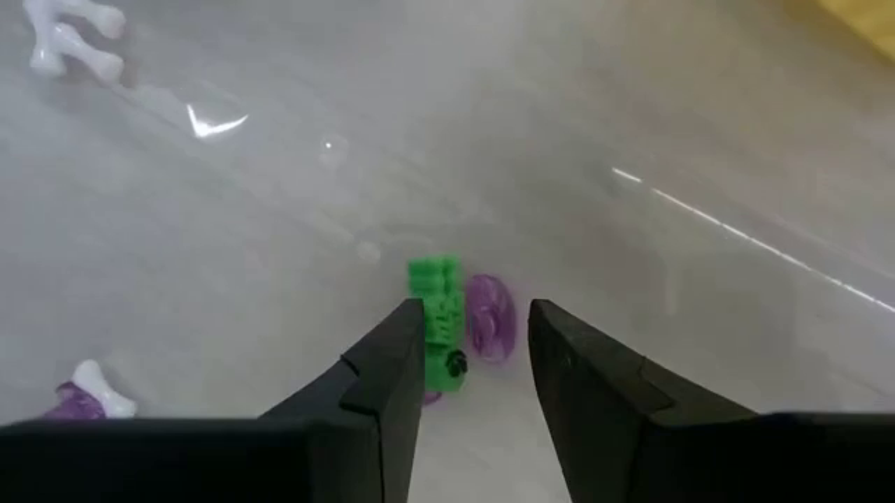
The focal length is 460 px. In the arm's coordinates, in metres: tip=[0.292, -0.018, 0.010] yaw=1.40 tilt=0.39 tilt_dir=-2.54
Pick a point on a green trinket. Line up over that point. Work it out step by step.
Green trinket: at (437, 315)
Spot straight below the gripper: (495, 316)
Offset right in the picture ~ -0.013 m
Offset up in the picture ~ 0.001 m
Picture right, in the arm's axes = (cos(yaw), sin(yaw)) = (cos(1.40), sin(1.40)) = (0.170, 0.985)
Picture up, in the arm's axes = (-sin(yaw), cos(yaw)) = (-0.985, 0.170)
Move = offset right * picture right + offset up * picture up = -0.013 * (0.170, 0.985) + 0.001 * (-0.985, 0.170) = (-0.003, -0.013) m
Target = tip + move = (0.292, -0.018) + (-0.003, -0.013) = (0.289, -0.031) m
Distance to move = sqrt((-0.003)**2 + (-0.013)**2) = 0.013 m
Lined up before moving (within 0.02 m)? 0.013 < 0.02, so yes
